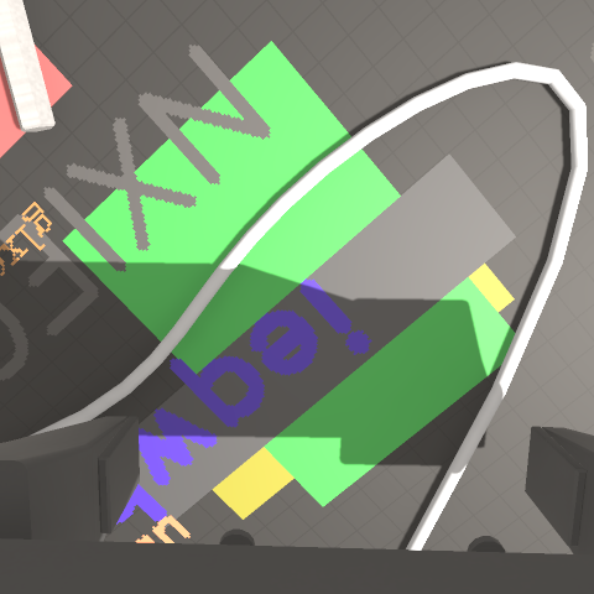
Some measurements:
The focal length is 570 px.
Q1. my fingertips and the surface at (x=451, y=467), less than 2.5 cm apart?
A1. no

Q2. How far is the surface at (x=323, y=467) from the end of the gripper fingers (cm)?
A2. 2.0 cm

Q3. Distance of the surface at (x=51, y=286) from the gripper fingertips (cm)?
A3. 8.0 cm

